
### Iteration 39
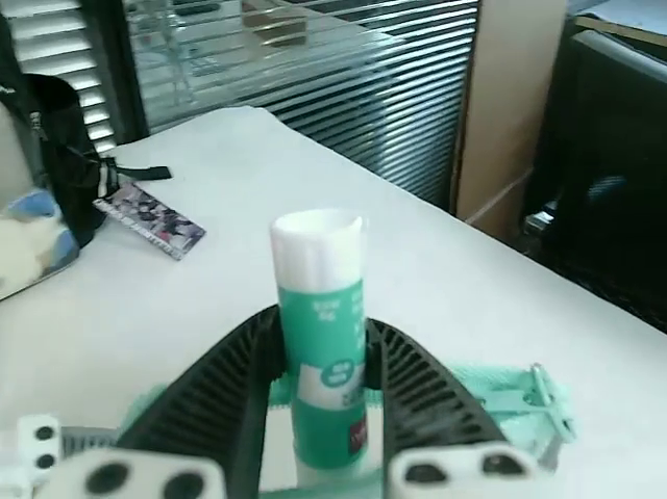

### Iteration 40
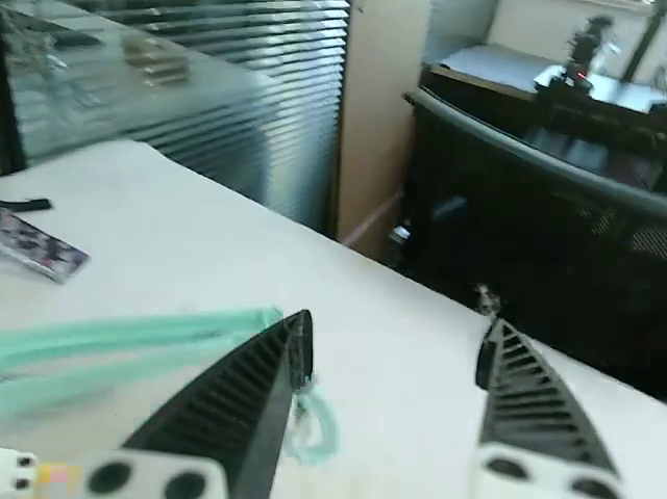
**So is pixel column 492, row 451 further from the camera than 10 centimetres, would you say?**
no

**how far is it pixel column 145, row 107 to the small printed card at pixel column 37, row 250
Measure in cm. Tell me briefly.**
Roughly 39.5 centimetres in a straight line.

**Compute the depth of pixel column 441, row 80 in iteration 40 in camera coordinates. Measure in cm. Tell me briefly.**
Around 134.9 centimetres.

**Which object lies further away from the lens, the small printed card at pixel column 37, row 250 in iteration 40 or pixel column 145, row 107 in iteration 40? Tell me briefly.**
Pixel column 145, row 107 in iteration 40, I'd say.

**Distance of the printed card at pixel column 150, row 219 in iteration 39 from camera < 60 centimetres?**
yes

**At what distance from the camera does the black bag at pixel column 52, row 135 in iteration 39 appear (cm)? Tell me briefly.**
39.9 centimetres, roughly.

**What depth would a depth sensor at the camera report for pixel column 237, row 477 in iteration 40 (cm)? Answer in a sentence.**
Pixel column 237, row 477 in iteration 40 sits about 7.7 centimetres away.

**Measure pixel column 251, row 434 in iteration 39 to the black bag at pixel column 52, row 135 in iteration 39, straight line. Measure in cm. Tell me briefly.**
approx 40.5 centimetres

